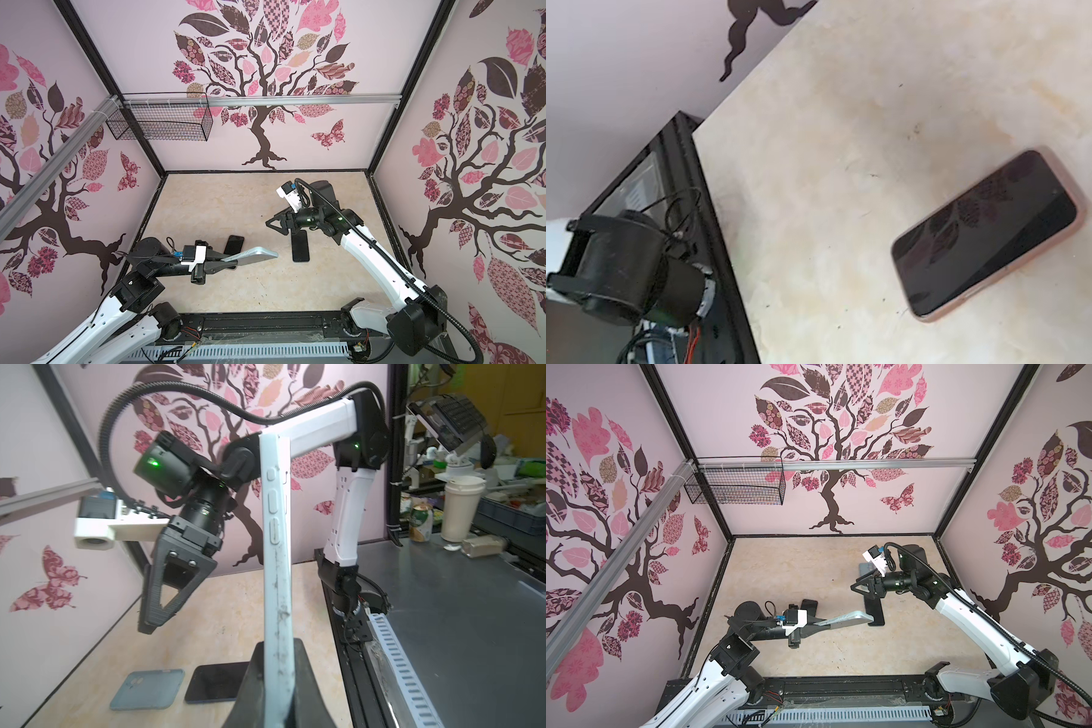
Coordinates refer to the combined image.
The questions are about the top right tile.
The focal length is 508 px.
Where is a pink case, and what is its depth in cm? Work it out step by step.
Pixel: (985, 233)
Edges: (901, 285), (1070, 177)
Span in the image = sqrt((1070 - 901)**2 + (285 - 177)**2) = 201 px
Real span ~ 15.4 cm
Distance from the camera = focal length * real span / span in the image = 508 * 15.4 / 201 = 38.9 cm
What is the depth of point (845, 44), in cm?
62.4
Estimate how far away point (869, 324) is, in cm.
42.7
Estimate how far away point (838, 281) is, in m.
0.464
